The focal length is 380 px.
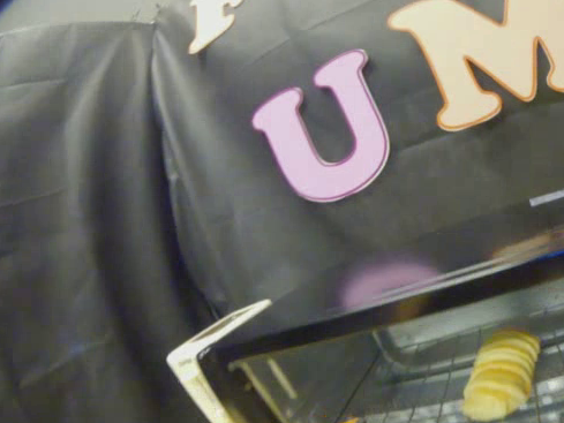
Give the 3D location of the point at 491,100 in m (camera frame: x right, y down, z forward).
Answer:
(0.320, -0.227, 0.537)

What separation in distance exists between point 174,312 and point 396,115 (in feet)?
2.343

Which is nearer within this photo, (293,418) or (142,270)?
(293,418)

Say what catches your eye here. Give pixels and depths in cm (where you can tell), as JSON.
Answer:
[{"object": "toaster oven", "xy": [525, 330]}, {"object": "food", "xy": [502, 375], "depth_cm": 18.7}]

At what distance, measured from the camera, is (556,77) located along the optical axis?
468 millimetres

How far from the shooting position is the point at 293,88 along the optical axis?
0.785 m

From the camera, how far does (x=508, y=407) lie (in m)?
0.172

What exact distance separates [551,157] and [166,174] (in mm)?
926

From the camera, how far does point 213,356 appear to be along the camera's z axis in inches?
8.90

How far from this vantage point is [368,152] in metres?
0.692

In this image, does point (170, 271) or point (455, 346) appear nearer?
point (455, 346)

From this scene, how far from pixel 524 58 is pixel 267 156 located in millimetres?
556

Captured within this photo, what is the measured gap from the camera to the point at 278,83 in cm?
80.9

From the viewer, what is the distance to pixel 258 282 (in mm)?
902

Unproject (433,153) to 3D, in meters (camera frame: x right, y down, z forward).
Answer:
(0.253, -0.120, 0.615)

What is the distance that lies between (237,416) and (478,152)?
56.9 centimetres

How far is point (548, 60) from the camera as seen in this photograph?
1.544 feet

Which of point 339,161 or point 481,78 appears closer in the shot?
point 481,78
